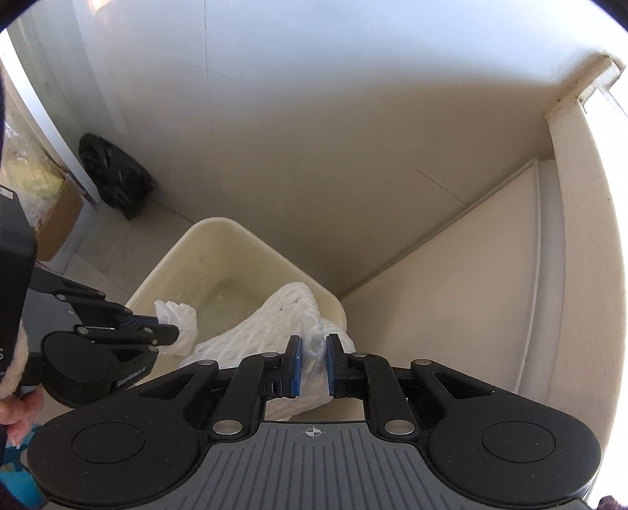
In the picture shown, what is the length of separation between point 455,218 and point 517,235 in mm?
129

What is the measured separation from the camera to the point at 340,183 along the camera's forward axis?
354mm

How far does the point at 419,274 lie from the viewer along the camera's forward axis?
0.34 meters

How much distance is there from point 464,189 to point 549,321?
7.66 inches

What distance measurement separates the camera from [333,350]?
0.361ft

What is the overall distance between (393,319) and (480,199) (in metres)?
0.17

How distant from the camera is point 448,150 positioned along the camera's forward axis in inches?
9.43

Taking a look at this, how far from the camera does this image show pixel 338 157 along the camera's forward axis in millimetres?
315

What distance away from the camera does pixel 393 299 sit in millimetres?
375

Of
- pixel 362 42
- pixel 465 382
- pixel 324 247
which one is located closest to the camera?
pixel 465 382

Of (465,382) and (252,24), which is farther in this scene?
(252,24)

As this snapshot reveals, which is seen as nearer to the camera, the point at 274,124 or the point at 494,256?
the point at 494,256

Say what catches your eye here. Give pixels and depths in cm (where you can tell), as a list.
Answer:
- white foam mesh sleeve [274, 325]
- crumpled white tissue [176, 318]
- cardboard box [59, 219]
- black plastic bag [114, 176]: 57.4 cm
- cream plastic bin [172, 267]: 29.4 cm

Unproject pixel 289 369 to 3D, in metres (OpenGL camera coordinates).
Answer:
(-0.009, -0.033, -0.094)

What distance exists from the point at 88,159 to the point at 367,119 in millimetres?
779

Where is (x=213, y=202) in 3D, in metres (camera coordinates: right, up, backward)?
(-0.214, 0.146, -0.573)

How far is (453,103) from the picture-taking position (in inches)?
7.69

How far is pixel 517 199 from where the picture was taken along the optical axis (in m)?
0.20
